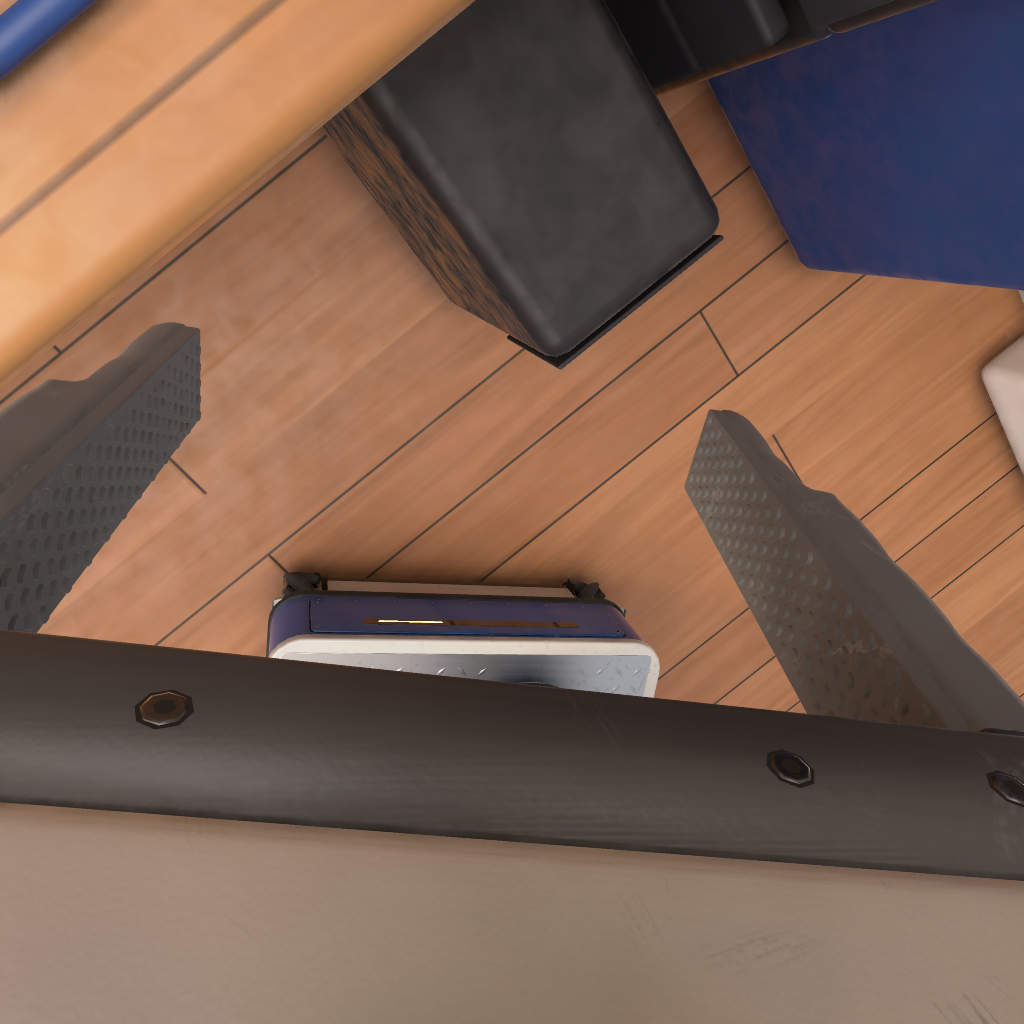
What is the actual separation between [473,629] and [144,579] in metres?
0.506

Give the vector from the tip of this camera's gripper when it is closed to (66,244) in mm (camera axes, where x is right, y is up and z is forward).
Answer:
(-183, 93, 145)

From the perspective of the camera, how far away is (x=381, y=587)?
46.44 inches

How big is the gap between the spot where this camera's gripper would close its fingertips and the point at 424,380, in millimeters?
992

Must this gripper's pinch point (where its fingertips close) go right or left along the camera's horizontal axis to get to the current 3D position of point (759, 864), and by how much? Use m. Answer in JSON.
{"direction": "right", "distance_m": 0.034}

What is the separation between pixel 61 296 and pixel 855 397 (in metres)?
1.288

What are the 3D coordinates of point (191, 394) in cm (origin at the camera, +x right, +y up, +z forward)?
(-7.7, 2.8, 19.1)

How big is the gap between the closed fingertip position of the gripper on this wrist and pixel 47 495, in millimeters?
106

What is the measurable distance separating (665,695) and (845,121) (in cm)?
98.2

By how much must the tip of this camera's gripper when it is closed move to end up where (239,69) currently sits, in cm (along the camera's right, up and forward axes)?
(-10.5, 16.6, 13.9)

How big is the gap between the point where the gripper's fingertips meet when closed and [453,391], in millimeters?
1001

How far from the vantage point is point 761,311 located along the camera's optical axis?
1.271 m

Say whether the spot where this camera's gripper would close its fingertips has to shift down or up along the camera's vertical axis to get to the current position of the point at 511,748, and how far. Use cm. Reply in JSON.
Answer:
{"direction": "down", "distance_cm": 4.7}

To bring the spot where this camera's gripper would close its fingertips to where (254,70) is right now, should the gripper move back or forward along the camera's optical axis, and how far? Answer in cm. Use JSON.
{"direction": "forward", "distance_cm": 14.0}

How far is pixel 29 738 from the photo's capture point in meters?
0.064

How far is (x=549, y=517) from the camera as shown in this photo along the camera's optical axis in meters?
1.303

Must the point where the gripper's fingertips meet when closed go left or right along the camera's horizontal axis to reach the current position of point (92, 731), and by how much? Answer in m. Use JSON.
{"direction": "left", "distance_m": 0.021}

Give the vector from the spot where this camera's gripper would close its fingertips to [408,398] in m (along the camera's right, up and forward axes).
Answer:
(-0.140, 0.143, 0.973)

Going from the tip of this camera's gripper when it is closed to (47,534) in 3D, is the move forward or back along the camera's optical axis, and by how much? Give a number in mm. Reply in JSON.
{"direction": "back", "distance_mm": 83}

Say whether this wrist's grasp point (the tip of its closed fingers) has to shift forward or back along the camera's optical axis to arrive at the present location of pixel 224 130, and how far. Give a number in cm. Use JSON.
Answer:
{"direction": "forward", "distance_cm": 14.5}
